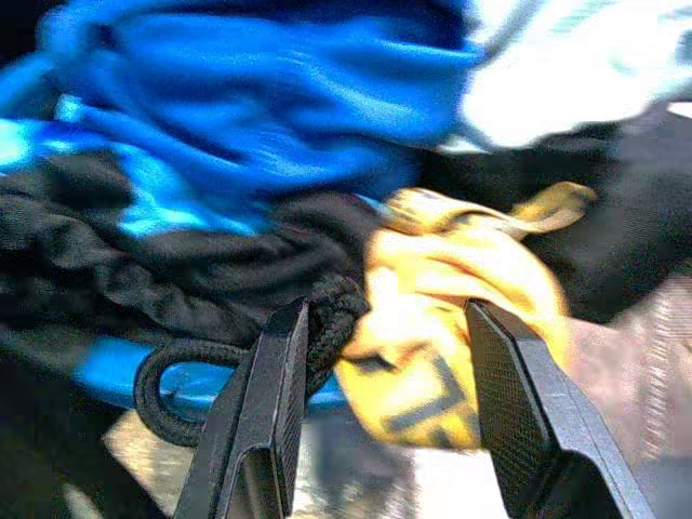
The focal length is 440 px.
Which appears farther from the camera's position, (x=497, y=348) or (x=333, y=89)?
(x=333, y=89)

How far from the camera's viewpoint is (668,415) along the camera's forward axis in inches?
28.01

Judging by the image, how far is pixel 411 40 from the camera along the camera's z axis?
0.450ft

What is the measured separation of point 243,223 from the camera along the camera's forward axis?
0.480 feet

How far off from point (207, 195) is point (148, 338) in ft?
0.17

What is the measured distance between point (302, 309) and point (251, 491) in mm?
38

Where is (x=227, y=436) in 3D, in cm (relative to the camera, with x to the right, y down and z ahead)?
(-1.9, 2.8, 7.0)

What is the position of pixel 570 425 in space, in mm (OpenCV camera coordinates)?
(36, 27, 71)

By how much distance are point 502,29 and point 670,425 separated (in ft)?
2.60

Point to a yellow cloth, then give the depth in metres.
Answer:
[454,303], 0.125 metres

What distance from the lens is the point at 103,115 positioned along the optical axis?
148mm

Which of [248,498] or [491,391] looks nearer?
[248,498]

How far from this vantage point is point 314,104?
0.434 feet

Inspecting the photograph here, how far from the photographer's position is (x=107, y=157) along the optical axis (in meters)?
0.14

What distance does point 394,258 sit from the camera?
0.455ft

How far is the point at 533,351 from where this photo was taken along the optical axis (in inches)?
3.30

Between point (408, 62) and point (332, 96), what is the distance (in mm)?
26

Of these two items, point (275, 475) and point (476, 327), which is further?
point (476, 327)
